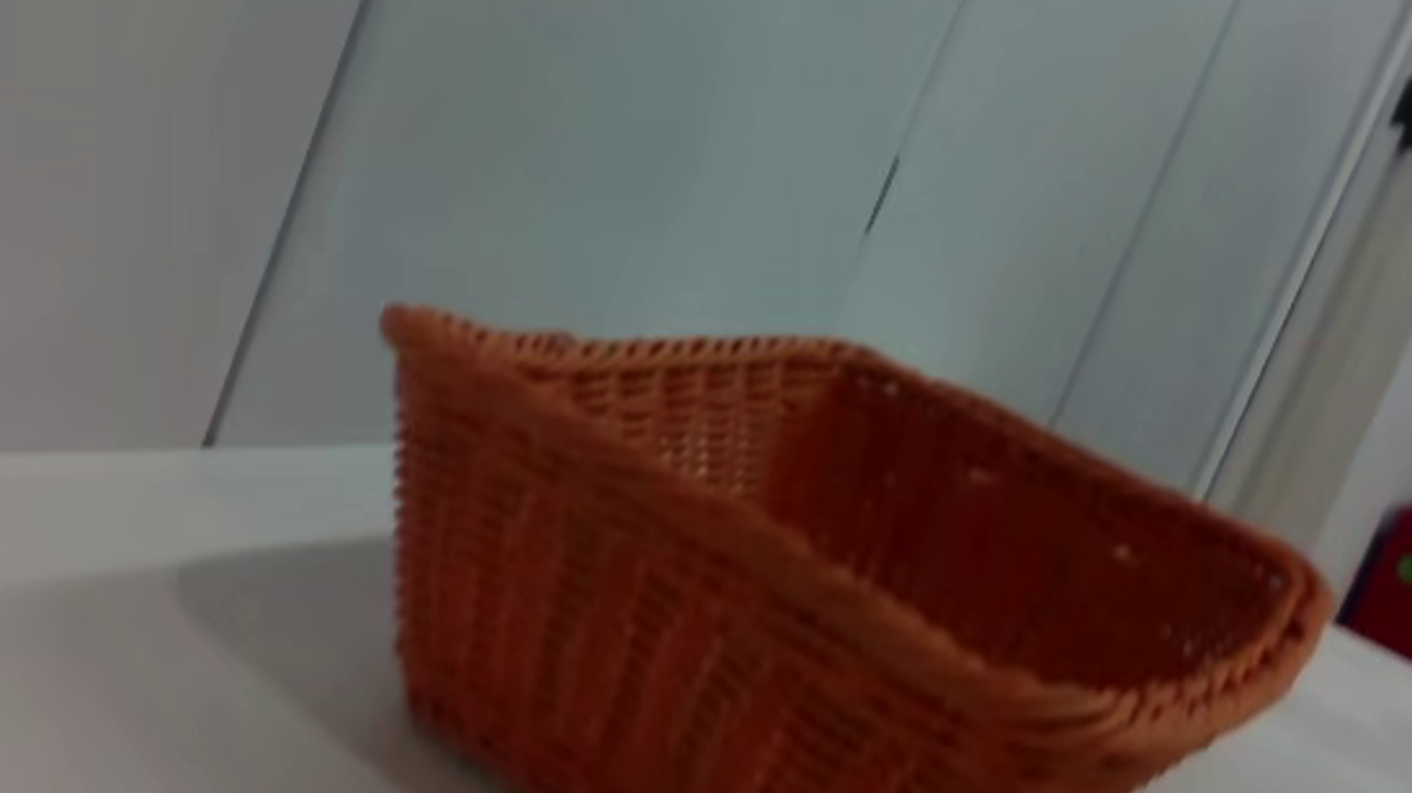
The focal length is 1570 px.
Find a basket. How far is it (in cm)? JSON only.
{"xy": [725, 583], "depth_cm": 31.4}
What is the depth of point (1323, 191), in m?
1.267
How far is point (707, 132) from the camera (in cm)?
64.1
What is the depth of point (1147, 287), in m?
1.079
